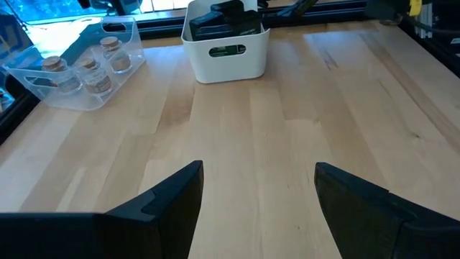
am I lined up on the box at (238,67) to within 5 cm yes
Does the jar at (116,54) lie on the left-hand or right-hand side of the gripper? Easy: left.
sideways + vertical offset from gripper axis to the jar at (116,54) It's 21.6 cm left and 4.5 cm up.
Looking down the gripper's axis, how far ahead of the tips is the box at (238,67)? Estimated 30.0 cm.
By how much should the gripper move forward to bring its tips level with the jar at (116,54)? It's 33.3 cm.
